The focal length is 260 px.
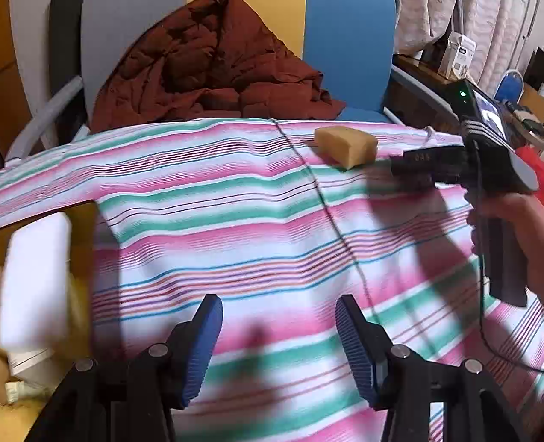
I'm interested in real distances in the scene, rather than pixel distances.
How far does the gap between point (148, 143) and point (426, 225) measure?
36.5 cm

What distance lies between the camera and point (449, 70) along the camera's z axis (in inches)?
32.17

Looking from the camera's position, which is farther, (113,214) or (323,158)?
(323,158)

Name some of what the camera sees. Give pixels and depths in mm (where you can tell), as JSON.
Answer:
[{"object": "cluttered shelf", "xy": [541, 102]}, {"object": "dark red jacket", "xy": [207, 68], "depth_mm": 636}, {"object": "white block", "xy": [34, 278]}, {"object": "gold container", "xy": [83, 226], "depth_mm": 162}]

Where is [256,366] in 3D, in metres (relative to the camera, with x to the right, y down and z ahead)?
(-0.011, 0.098, 0.158)

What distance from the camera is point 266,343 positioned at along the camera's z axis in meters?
0.170

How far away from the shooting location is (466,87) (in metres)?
0.174

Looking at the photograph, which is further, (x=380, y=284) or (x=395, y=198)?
(x=395, y=198)

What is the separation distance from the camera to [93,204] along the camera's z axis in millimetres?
178

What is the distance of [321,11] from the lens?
66.0 centimetres

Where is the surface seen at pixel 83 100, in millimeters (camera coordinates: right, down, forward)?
(-675, -437, 689)

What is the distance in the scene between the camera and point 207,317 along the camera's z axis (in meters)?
0.097

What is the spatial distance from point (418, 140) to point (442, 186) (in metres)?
0.120

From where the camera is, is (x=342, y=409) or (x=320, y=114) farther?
(x=320, y=114)

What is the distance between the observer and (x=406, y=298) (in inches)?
7.89

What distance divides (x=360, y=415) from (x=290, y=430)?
52mm

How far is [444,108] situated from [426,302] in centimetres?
73.6

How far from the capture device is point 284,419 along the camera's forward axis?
0.134 m
